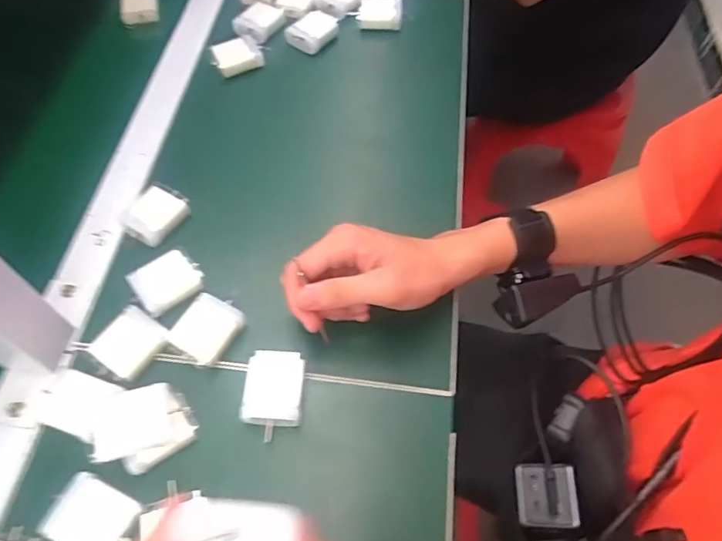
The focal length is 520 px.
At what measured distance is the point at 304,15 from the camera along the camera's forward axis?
595 mm

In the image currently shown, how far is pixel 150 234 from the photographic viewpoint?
43.7 cm

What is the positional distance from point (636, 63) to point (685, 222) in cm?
56.4

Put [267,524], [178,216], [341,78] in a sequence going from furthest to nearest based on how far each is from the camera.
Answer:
[341,78]
[178,216]
[267,524]

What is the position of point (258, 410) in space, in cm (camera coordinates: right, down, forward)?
(-7.3, 9.8, 36.2)

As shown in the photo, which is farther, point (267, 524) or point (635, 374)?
point (635, 374)

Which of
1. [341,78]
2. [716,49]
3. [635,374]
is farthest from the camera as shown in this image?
[716,49]

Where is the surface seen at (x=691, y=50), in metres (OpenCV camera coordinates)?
(1.084, -0.723, 1.710)

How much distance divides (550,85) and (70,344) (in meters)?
0.78

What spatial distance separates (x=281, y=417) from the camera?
0.36m

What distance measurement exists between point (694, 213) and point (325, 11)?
0.44m

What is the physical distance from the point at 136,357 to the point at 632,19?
32.68 inches

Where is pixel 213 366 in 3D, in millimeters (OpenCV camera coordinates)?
(-114, 74, 397)

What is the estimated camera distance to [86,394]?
370 mm

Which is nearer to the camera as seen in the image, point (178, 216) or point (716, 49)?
point (178, 216)

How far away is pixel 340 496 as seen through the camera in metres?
0.35

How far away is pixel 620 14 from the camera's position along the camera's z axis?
77.0 centimetres

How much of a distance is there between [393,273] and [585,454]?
0.766 ft

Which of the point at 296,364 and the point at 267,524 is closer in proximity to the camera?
the point at 267,524

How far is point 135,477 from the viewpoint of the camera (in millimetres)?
348

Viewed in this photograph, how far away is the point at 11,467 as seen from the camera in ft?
1.17

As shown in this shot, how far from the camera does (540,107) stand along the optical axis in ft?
2.87

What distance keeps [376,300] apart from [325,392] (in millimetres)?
85
